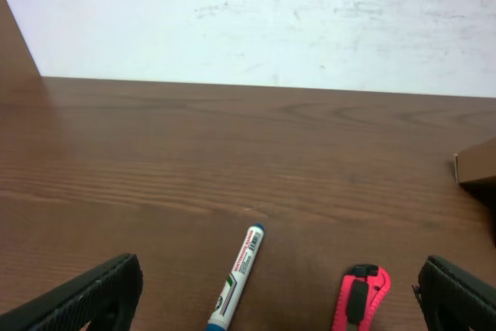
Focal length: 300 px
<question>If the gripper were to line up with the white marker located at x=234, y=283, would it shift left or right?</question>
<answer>I'd say left.</answer>
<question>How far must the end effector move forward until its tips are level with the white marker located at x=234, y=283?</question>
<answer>0.101 m.</answer>
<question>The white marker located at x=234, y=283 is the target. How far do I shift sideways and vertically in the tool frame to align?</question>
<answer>Move the gripper 0.033 m left and 0.116 m down.</answer>
